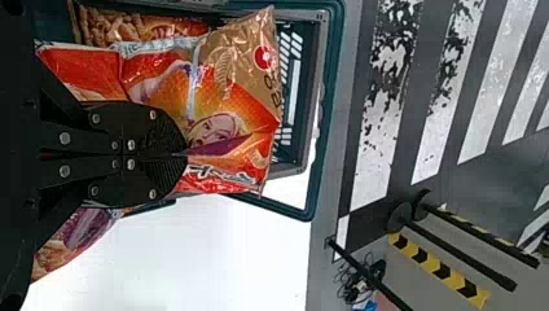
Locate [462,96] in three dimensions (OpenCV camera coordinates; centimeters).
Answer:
(157.8, -48.4, 233.6)

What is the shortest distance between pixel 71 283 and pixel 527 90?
4.089 m

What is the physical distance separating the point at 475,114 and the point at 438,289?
1595 mm

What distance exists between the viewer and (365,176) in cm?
202.3

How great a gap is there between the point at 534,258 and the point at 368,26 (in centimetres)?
205.5

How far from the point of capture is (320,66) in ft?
1.089

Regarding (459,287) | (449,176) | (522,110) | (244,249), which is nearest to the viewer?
(244,249)

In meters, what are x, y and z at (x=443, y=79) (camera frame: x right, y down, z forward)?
(1.268, -0.560, 2.094)

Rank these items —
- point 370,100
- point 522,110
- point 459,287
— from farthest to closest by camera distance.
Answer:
point 522,110 > point 459,287 > point 370,100

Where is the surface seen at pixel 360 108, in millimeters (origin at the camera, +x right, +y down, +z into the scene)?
(529, -283, 1729)

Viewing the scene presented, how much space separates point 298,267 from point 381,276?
7.530 feet

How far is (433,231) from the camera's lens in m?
2.682

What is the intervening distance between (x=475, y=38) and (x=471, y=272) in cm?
179.9

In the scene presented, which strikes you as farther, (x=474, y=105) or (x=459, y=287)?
(x=474, y=105)

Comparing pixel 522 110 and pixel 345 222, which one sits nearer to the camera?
pixel 345 222

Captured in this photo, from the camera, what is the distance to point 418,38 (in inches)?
70.07

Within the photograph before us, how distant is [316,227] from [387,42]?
1.257 meters

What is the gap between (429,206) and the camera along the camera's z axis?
2.604 meters

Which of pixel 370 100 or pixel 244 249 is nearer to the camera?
pixel 244 249

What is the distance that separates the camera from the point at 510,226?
4.787 meters

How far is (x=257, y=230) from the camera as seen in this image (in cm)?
59.5

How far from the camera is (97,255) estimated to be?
1.437 feet

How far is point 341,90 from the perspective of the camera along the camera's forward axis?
1586 mm
